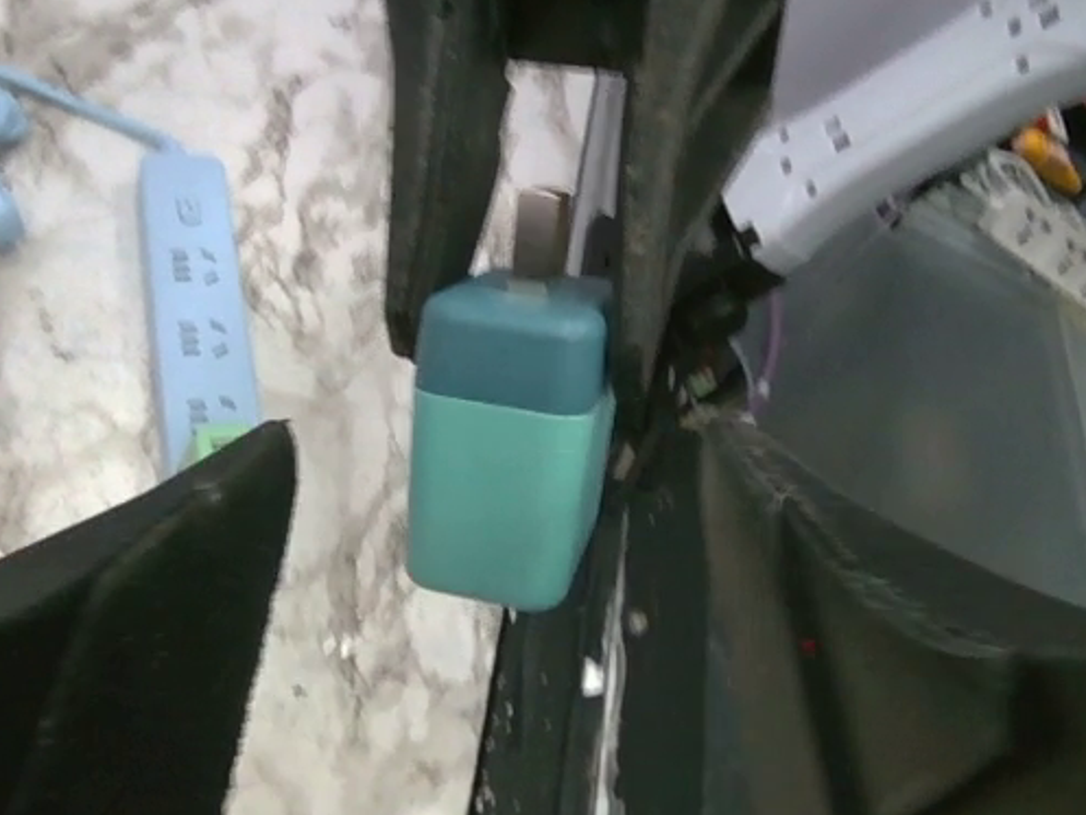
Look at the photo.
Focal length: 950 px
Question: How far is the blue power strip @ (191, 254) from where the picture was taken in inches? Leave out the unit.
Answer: 19.1

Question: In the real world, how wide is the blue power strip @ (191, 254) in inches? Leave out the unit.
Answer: 1.8

